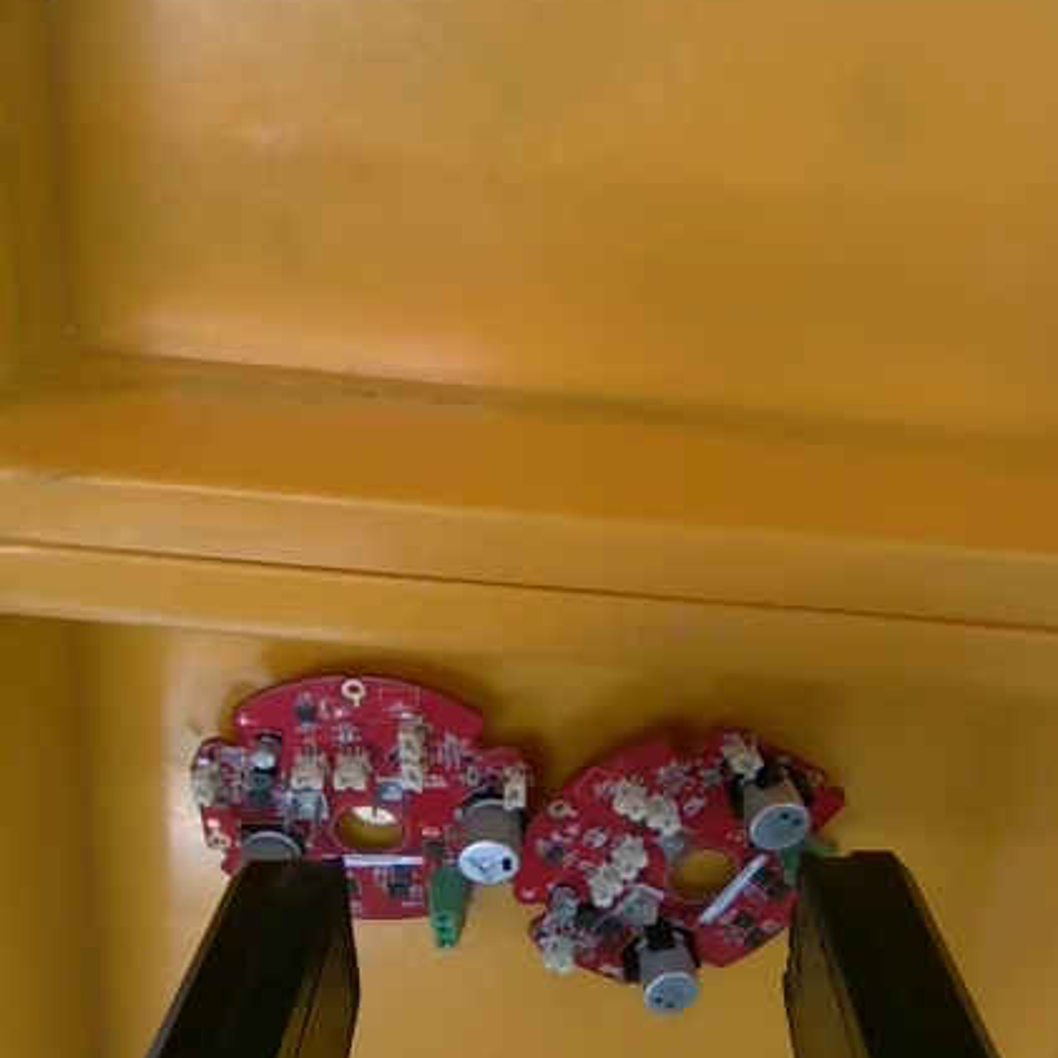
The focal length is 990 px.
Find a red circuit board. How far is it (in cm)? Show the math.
Pixel: (390, 782)
Opposite edges: (208, 740), (458, 824)
Apparent size = sqrt((458 - 208)^2 + (824 - 740)^2) = 264 px
Actual size ≈ 7.0 cm
Depth = focal length * actual size / apparent size = 990 * 7.0 / 264 = 26.2 cm
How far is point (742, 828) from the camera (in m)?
0.27
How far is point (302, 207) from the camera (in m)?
0.23
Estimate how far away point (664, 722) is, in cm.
26.8
